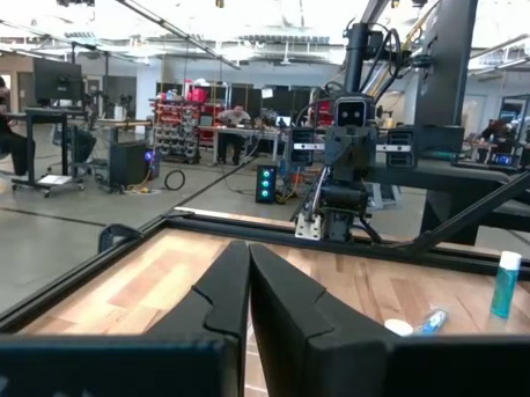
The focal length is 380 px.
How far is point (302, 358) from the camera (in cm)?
6.2
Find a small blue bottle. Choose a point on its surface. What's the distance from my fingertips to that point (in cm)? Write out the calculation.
Where the fingertips would meet: pixel (248, 257), depth ≈ 11.0 cm
Small blue bottle: pixel (507, 276), depth ≈ 47.7 cm
Forward = object depth - fingertip depth = 47.7 - 11.0 = 36.7 cm
Right of the fingertips ≈ 36.8 cm
Down from the fingertips ≈ 9.0 cm
Total distance = √(forward² + right² + down²) = √(36.7² + 36.8² + 9.0²) = 52.7 cm
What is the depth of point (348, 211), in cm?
65.1
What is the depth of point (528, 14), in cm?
401.1
